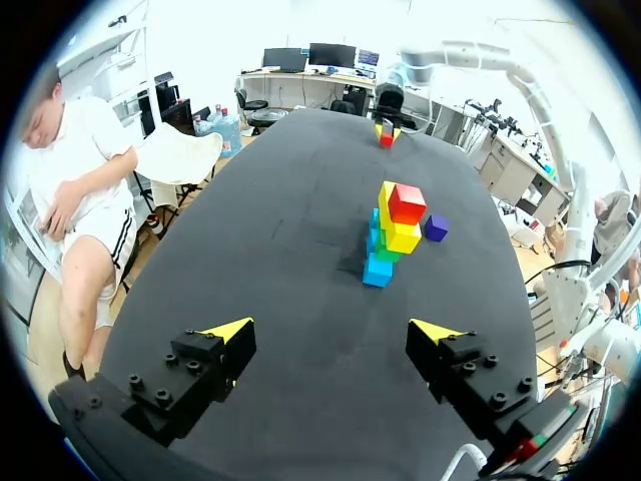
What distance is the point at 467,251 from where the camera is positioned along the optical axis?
332 millimetres

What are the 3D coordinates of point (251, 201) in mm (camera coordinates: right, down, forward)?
(-135, -75, 342)

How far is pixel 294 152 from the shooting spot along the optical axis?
0.460m

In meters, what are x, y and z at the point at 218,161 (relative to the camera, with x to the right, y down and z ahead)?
(-1.038, -0.776, 1.661)

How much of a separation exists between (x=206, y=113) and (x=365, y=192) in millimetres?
2261

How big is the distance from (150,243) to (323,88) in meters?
2.870

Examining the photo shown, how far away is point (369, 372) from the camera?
20.1cm

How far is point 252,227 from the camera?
12.09 inches

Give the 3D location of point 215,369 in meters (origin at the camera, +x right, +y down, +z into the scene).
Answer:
(-0.043, 0.047, 0.061)

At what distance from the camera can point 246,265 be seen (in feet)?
0.876

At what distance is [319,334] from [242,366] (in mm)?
149

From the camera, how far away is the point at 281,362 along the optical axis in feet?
0.651

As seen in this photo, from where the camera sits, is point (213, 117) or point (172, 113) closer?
point (172, 113)

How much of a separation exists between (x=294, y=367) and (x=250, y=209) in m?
0.249

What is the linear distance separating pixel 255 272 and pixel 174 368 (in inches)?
8.50

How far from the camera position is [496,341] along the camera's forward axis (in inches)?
8.84

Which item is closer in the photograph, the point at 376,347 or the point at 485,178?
the point at 376,347

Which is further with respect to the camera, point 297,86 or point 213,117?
point 297,86

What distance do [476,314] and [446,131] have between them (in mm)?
3007

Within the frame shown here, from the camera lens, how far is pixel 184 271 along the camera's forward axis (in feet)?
0.807

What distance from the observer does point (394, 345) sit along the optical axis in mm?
222

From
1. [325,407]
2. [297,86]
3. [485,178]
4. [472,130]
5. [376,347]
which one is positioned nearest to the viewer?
[325,407]

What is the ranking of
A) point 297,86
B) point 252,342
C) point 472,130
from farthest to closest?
point 297,86
point 472,130
point 252,342
